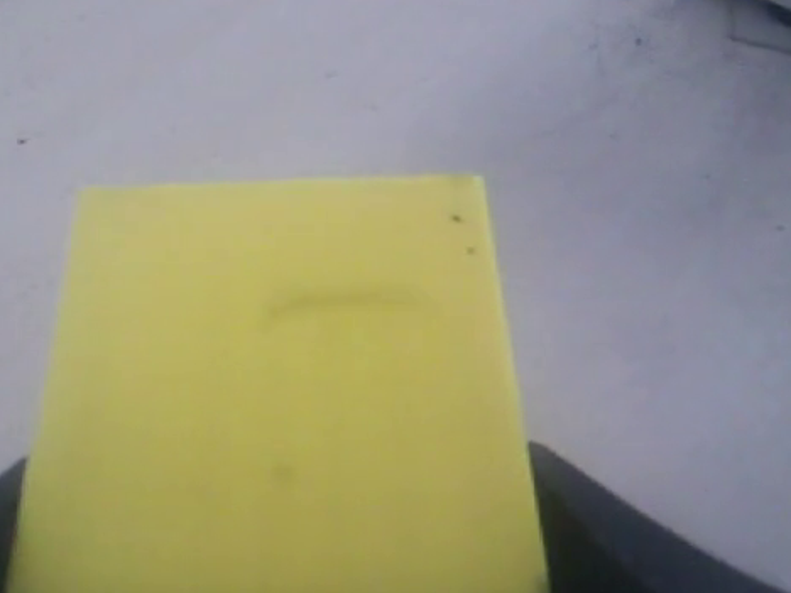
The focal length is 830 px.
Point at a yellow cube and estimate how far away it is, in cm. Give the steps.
Position in the image: (279, 409)
Opposite edges: (39, 430), (523, 430)
Size in pixels = 523 − 39 = 484 px
True size ≈ 5.9 cm
Distance from the camera = focal length × true size / size in pixels = 830 × 5.9 / 484 = 10.1 cm
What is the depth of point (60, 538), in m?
0.096
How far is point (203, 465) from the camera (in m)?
0.098
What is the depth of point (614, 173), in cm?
20.3
